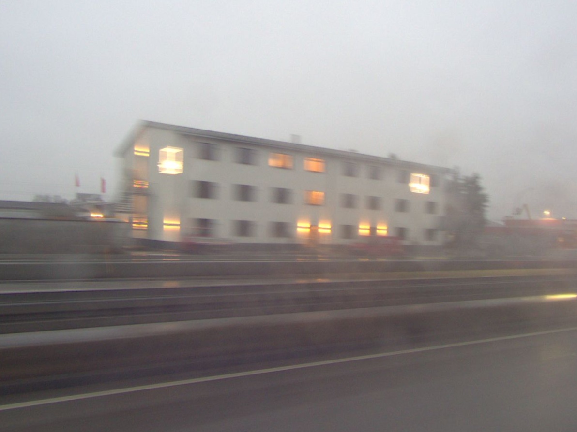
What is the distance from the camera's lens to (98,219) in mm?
29248

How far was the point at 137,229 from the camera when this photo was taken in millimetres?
43527

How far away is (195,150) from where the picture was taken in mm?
37306

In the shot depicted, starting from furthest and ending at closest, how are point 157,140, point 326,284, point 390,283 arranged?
point 157,140 > point 390,283 > point 326,284

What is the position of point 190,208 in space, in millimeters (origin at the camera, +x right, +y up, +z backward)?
(-7674, 612, -36946)

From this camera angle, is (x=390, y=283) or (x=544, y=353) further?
(x=390, y=283)

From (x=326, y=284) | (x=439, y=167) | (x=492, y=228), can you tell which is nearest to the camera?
(x=326, y=284)

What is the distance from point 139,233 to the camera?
141ft

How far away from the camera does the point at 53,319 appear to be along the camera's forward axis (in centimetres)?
514

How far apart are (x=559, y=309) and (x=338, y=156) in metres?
36.4

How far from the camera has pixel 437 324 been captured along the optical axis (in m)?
8.12

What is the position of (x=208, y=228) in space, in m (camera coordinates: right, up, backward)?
(-5.43, -0.81, -32.13)

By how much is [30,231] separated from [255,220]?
18233mm

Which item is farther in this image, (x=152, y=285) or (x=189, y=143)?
(x=189, y=143)

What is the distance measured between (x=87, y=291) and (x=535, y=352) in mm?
5926

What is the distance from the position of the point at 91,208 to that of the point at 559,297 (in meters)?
25.0

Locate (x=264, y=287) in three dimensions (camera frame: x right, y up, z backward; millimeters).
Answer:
(-365, -1036, -7096)

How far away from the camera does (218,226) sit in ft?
126

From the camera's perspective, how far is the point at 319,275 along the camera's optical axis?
25.3 ft

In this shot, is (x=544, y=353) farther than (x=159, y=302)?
Yes

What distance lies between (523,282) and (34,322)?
9.02m

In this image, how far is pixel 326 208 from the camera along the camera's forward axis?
45099 millimetres

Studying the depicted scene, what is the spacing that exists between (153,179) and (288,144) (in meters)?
12.1
